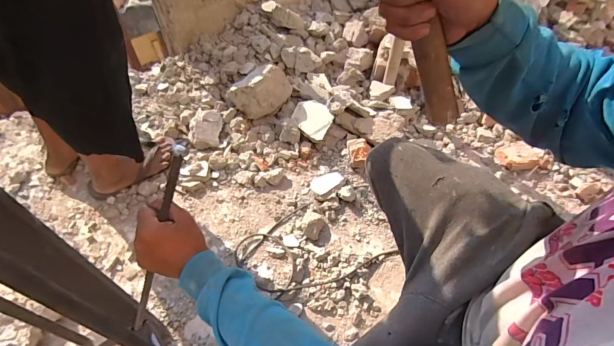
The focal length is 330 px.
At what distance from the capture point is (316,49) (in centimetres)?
127.0

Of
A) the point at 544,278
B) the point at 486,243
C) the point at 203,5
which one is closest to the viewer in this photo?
the point at 544,278

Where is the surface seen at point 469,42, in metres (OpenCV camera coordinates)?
(0.159, -0.127, 0.316)

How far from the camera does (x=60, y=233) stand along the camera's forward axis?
88.7 cm

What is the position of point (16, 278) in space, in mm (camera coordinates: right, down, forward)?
(-199, 73, 237)

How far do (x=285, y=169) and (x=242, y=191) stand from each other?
150mm

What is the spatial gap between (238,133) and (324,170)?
0.305 m

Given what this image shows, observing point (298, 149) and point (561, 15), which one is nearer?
point (298, 149)

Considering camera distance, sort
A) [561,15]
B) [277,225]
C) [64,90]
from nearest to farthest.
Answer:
[64,90]
[277,225]
[561,15]

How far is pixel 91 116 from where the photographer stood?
72.9cm

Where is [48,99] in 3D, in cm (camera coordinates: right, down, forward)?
(-50.4, -14.3, 67.8)

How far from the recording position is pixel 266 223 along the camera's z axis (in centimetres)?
91.3

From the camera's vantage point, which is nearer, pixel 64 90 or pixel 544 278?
pixel 544 278

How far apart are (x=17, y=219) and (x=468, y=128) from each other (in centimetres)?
118.8

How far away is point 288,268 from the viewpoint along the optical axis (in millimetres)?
813

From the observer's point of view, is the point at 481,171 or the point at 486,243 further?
the point at 481,171

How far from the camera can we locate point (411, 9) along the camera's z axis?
11.34 inches

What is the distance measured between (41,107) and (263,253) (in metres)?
0.556

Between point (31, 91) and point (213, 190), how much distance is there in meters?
0.454

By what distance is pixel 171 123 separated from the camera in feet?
3.558

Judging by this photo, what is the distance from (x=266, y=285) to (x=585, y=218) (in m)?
0.642

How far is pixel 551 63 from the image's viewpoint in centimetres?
33.8

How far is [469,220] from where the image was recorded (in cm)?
52.4
